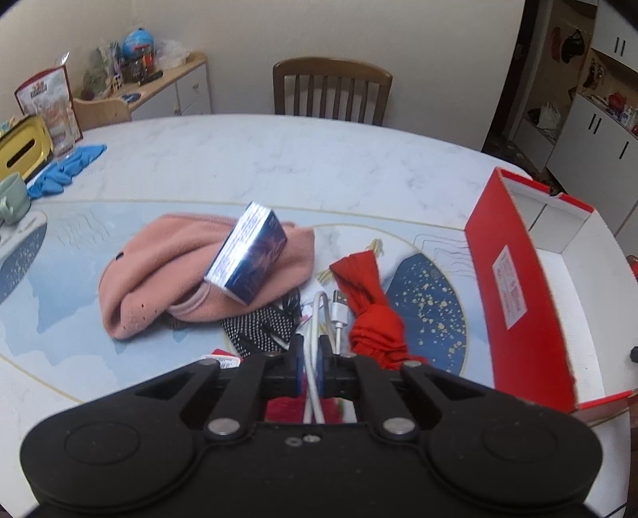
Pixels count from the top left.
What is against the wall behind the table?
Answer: It is a brown wooden chair with a slatted back.
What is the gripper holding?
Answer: It doesn't appear to be holding anything.
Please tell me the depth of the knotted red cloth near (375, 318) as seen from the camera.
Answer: The knotted red cloth near (375, 318) sits about 22.9 cm away.
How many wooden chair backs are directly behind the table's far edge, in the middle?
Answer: Just one.
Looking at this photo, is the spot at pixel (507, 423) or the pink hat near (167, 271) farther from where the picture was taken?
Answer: The farther one is the pink hat near (167, 271).
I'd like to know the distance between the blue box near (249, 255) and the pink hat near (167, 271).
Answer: Straight line: 9.0 cm.
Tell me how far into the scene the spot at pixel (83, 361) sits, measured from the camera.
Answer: Close to 22.1 cm.
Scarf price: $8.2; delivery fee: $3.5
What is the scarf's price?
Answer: The scarf's price is $8.2.
